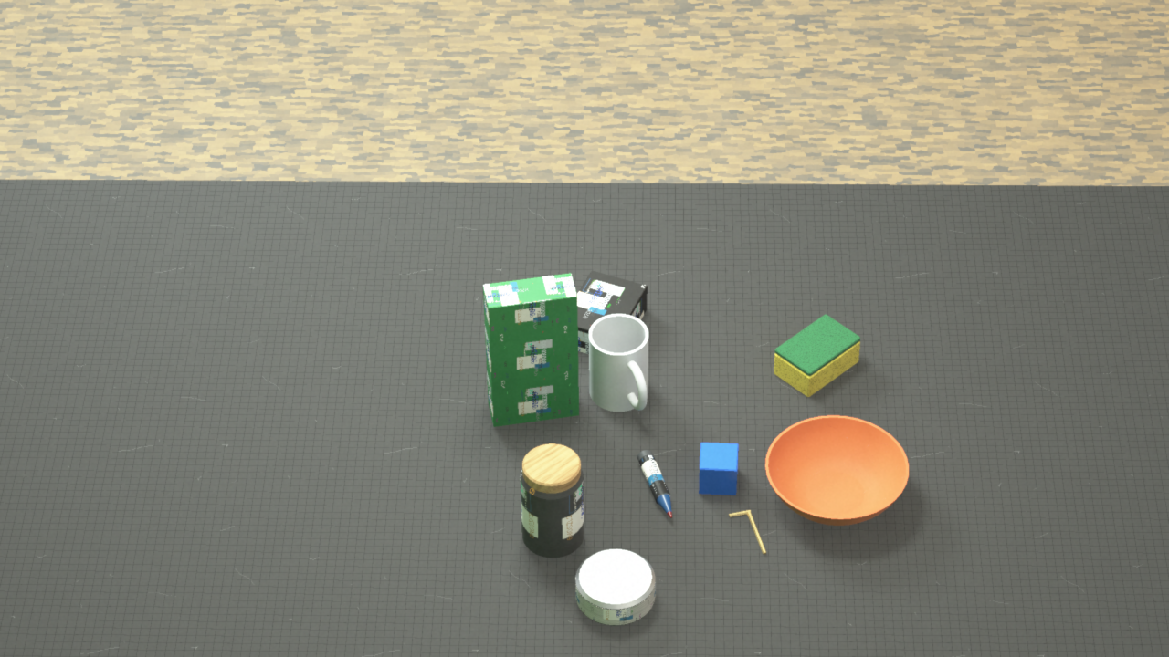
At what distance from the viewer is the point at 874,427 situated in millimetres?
3263

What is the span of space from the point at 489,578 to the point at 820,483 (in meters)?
0.389

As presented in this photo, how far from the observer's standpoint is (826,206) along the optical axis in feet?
11.823

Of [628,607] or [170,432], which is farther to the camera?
[170,432]

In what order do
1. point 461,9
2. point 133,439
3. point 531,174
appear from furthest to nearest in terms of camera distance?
point 461,9
point 531,174
point 133,439

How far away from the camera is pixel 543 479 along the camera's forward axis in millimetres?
3111

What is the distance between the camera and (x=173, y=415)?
335.2 centimetres

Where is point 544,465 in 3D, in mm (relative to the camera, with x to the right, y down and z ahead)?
(-42, 146, 3126)

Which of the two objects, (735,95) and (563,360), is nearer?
(563,360)

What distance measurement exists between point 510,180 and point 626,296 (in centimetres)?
157.1

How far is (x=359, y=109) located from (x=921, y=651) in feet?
7.492

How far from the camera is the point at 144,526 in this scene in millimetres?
3228

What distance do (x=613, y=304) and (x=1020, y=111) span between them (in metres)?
1.859

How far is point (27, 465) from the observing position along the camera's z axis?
329.7 cm

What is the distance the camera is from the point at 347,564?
318.5cm

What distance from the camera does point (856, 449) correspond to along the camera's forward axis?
3278mm

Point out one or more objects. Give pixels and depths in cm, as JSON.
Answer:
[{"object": "hex key", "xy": [753, 526], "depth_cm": 321.4}, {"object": "cube", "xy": [718, 468], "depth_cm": 322.6}]

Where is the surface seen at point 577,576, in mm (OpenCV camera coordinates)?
(-7, 264, 3125)
